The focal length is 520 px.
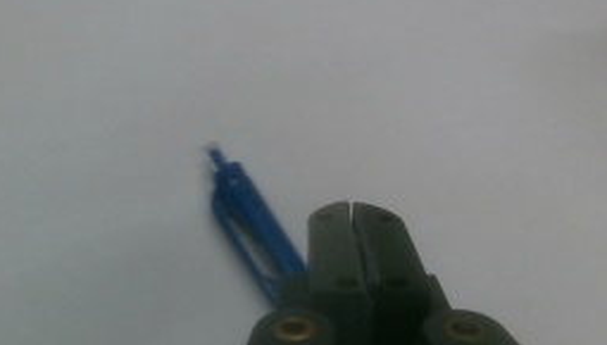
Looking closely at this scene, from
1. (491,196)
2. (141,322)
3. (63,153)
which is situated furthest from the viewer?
(491,196)

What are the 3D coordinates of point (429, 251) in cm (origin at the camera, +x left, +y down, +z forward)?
(-4.2, 2.6, 17.2)

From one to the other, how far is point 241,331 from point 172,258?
0.031 metres

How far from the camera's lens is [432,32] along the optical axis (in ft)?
0.792

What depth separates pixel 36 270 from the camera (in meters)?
0.146

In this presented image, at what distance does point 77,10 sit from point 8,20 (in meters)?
0.025

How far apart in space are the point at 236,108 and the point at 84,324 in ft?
0.304

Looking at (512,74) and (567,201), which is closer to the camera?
(567,201)

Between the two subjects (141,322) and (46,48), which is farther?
(46,48)

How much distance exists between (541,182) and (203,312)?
137 mm

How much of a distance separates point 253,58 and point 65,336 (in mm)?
125

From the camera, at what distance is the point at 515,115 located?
0.219 meters

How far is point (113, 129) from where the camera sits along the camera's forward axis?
17.9cm

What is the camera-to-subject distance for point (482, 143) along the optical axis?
206mm

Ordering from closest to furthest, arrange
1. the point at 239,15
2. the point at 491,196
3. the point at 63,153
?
the point at 63,153 < the point at 491,196 < the point at 239,15

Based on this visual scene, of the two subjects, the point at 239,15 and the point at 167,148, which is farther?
the point at 239,15

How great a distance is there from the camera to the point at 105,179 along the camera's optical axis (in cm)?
16.7

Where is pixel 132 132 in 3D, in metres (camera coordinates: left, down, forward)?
(0.059, -0.014, 0.180)

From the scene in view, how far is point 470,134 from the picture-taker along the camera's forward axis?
20.7 cm

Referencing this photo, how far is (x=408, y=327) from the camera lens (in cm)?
7.7

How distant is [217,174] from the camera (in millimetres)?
163

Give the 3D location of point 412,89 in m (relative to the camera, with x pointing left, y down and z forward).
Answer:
(-0.045, -0.034, 0.217)

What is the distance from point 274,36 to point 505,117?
102 millimetres
